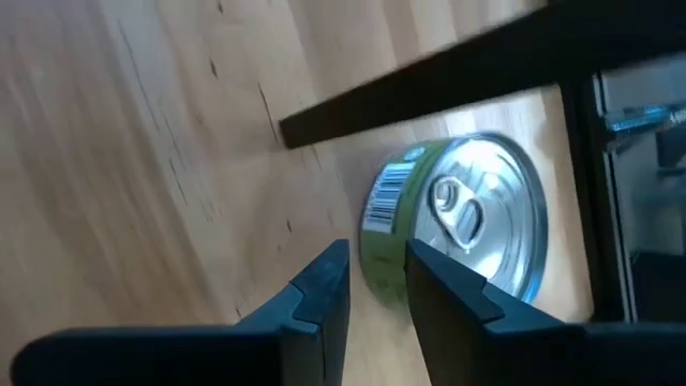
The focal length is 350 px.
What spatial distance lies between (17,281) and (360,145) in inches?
4.45

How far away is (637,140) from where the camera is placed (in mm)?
236

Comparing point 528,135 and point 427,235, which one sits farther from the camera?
point 528,135

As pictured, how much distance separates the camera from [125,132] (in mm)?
99

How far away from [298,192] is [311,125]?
32 mm

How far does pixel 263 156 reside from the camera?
12.1cm

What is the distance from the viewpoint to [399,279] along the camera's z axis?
12.7 cm

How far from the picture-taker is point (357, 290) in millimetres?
145

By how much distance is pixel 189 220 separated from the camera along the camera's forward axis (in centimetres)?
10.8

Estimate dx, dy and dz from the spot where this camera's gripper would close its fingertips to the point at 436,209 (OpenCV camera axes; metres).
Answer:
(0.020, -0.013, 0.015)

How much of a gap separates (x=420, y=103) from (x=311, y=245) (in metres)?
0.081

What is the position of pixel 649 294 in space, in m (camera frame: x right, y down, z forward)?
(0.233, 0.078, 0.269)

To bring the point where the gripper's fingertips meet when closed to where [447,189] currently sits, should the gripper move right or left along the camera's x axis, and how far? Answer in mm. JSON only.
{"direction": "right", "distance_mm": 25}

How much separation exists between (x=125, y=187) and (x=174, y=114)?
0.026m

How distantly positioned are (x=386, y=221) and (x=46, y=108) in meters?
0.104

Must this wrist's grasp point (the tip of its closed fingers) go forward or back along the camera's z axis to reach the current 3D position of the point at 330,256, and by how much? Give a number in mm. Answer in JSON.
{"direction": "back", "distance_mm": 20}

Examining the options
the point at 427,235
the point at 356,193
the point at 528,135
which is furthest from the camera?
the point at 528,135

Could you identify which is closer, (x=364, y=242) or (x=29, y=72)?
(x=29, y=72)

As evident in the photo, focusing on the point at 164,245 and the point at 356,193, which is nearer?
the point at 164,245

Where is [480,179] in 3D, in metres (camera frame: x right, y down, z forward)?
(0.051, -0.006, 0.136)

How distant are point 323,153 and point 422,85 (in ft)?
0.242

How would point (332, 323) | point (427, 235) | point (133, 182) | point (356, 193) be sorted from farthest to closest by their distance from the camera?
point (356, 193)
point (427, 235)
point (133, 182)
point (332, 323)

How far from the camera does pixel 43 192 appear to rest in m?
0.089

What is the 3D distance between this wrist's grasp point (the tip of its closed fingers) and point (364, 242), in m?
0.028

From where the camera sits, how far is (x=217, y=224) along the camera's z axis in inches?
4.46

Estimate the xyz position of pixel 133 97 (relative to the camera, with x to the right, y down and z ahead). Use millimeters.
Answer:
(-62, -28, 99)

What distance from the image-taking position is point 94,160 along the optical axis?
0.095 meters
